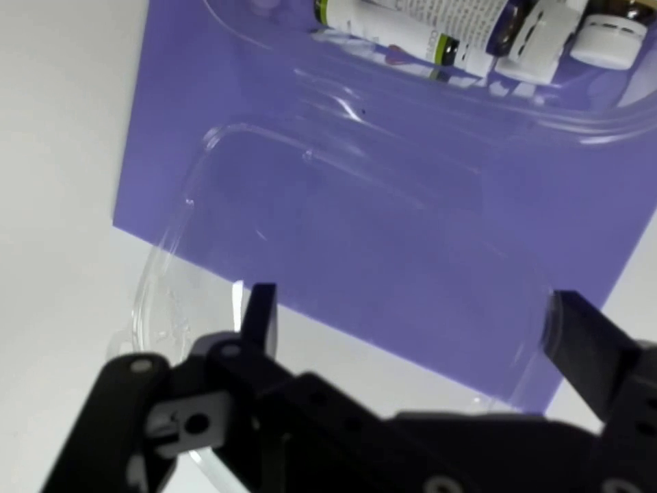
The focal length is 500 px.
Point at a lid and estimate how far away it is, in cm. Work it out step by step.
Pixel: (610, 35)
Opposite edges: (580, 30), (638, 53)
Size in the image = √((638 - 580)² + (53 - 30)²) = 62 px
True size ≈ 2.2 cm
Depth = focal length × true size / size in the image = 500 × 2.2 / 62 = 17.7 cm
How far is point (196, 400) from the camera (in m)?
0.11
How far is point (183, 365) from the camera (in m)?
0.12
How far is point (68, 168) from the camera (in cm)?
31.8
